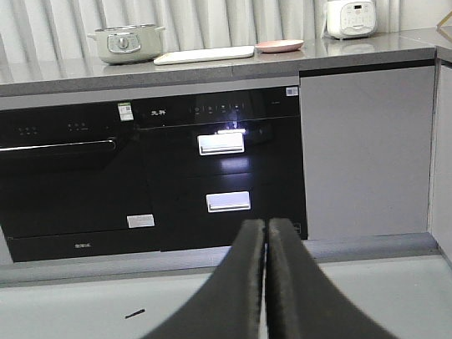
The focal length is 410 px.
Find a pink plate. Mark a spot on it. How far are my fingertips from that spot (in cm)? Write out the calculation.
Where the fingertips would meet: at (267, 250), depth ≈ 12.0 cm
Pink plate: at (279, 46), depth ≈ 157.4 cm
Ahead = object depth - fingertip depth = 157.4 - 12.0 = 145.4 cm
Right of the fingertips ≈ 4.7 cm
Down from the fingertips ≈ -41.1 cm
Distance = sqrt(ahead^2 + right^2 + down^2) = sqrt(145.4^2 + 4.7^2 + (-41.1)^2) = 151.2 cm
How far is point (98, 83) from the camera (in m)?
1.42
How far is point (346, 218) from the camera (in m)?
1.63
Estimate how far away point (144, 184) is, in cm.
156.6
